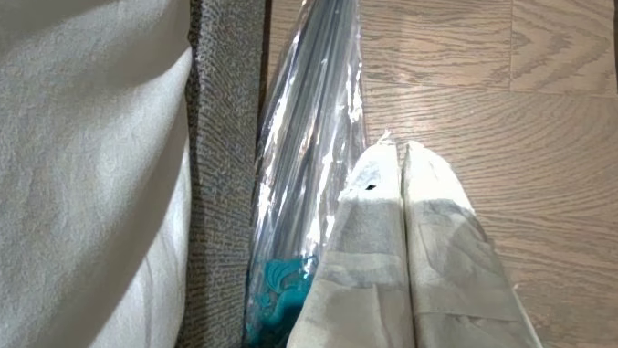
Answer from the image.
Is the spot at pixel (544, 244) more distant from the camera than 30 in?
no

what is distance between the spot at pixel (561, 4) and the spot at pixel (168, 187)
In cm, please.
My estimate is 54.1 cm.

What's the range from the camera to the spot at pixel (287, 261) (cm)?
I'd estimate 55.1 cm.

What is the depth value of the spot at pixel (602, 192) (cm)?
Approximately 61.5 cm.

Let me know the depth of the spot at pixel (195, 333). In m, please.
Its depth is about 0.336 m.

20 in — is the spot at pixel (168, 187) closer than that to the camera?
yes

